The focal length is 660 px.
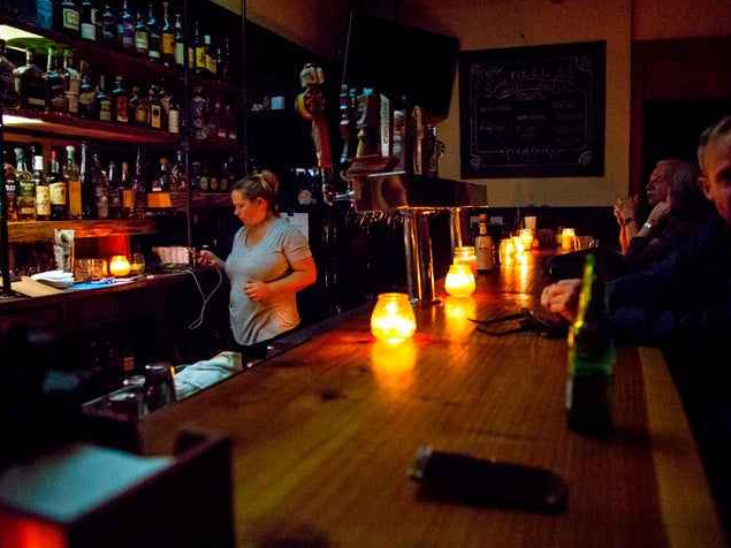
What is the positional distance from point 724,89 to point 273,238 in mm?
4509

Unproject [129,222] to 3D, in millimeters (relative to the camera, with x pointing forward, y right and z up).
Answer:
(3593, -1288, 280)

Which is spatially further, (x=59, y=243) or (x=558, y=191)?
(x=558, y=191)

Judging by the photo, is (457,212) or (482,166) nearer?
(457,212)

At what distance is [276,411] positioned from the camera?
1.13 meters

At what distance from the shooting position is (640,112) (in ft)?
19.5

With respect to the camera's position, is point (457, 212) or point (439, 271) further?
point (439, 271)

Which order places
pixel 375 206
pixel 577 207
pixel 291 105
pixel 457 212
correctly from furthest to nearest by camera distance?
1. pixel 577 207
2. pixel 291 105
3. pixel 457 212
4. pixel 375 206

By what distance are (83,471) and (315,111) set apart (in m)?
1.84

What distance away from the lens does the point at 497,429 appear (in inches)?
40.2

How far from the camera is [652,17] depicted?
589cm

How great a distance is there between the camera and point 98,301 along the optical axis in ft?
10.3

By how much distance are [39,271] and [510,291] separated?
7.57 feet

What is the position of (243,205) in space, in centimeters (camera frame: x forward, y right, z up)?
(330, -61, 34)

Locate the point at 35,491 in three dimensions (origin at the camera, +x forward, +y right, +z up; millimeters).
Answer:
(434, -218, -143)

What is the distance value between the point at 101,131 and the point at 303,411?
2711 millimetres

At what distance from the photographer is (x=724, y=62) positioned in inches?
223

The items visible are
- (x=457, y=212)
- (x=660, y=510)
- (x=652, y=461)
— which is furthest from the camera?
(x=457, y=212)

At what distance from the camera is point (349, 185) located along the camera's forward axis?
2029 mm

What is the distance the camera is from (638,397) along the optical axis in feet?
3.99

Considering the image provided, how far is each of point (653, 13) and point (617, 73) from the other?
0.59 metres

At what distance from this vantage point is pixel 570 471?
0.87 m

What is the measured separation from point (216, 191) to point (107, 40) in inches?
49.0
